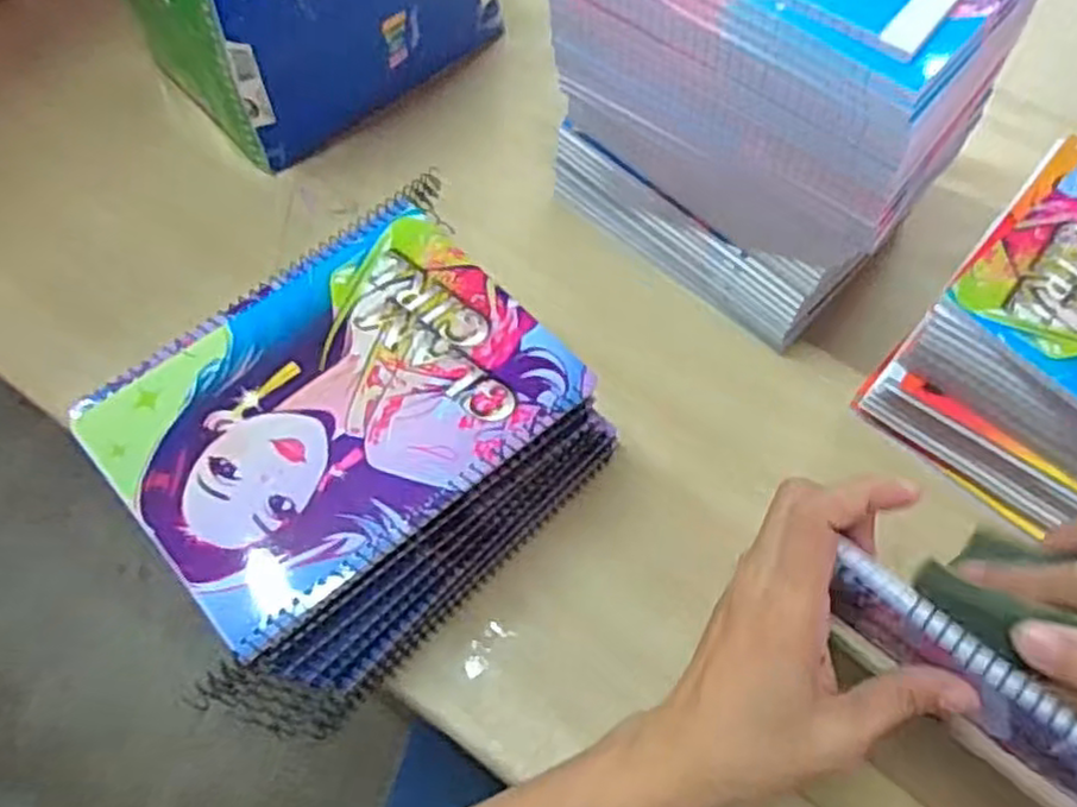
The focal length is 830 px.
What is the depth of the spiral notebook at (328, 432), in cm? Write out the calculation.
Edges: (151, 541), (499, 285)
Real size ≈ 20.5 cm
Size in the image = √((499 − 151)² + (541 − 285)²) = 432 px
Depth = focal length × real size ÷ size in the image = 830 × 20.5 ÷ 432 = 39.4 cm
